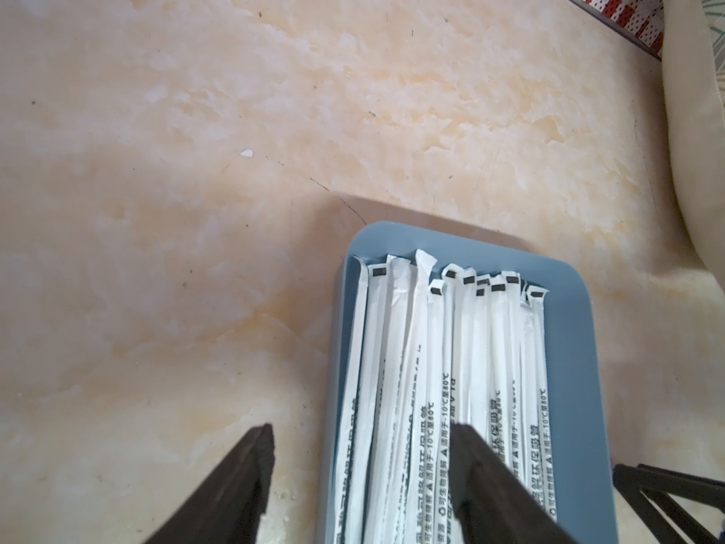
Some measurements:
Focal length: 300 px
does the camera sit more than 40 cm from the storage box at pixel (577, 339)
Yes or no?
No
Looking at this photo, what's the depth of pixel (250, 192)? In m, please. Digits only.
0.181
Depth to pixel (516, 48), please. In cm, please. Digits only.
31.4
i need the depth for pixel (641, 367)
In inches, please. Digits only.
11.3
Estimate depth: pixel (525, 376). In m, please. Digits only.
0.223
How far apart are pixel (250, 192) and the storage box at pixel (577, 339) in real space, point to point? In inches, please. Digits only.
9.7
